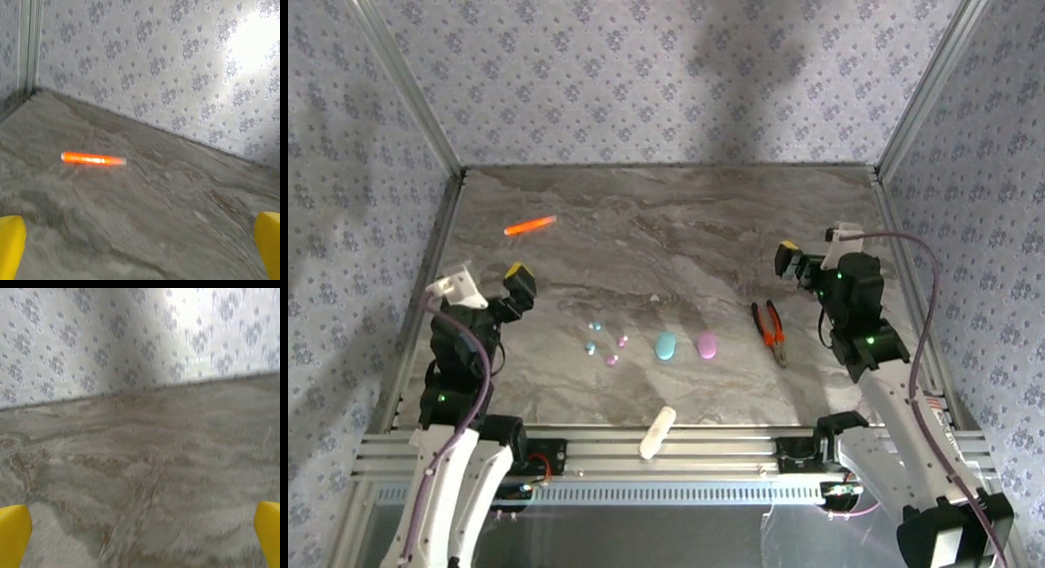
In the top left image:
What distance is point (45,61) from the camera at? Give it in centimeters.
59.4
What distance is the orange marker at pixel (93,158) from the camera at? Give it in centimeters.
46.1
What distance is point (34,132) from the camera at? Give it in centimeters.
48.0
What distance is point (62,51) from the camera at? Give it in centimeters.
57.5
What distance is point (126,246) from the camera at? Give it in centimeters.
35.4
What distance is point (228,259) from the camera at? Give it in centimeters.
39.7
